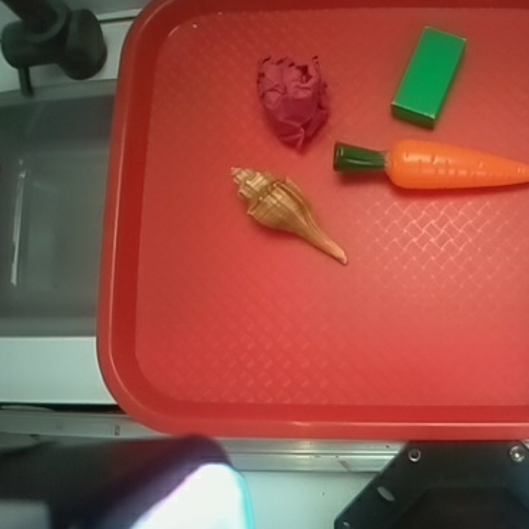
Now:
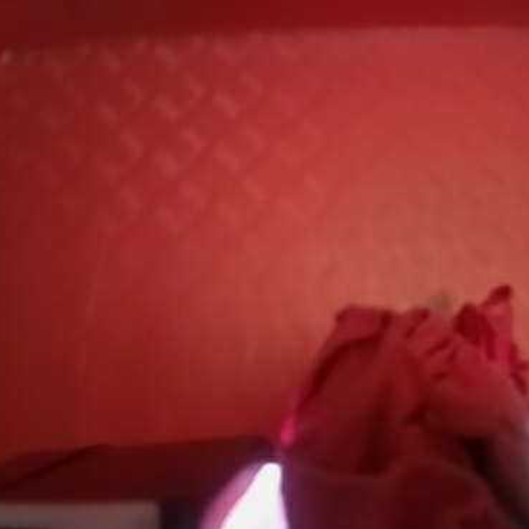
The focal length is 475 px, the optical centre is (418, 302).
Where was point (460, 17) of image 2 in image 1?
[353, 4]
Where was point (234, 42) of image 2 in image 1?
[286, 12]
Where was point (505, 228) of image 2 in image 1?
[359, 66]
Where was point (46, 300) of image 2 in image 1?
[229, 80]
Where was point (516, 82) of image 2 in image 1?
[369, 24]
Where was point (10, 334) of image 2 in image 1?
[218, 88]
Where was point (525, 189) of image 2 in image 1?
[367, 56]
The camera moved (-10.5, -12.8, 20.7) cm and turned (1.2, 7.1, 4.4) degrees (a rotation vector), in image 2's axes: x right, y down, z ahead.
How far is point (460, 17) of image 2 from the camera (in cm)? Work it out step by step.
Same point in image 1: (353, 4)
Lens distortion: too large to triangulate
Depth by eye ~ 9.5 cm
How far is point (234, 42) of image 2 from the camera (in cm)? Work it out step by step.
Same point in image 1: (286, 12)
Lens distortion: too large to triangulate
Depth by eye ~ 9.0 cm
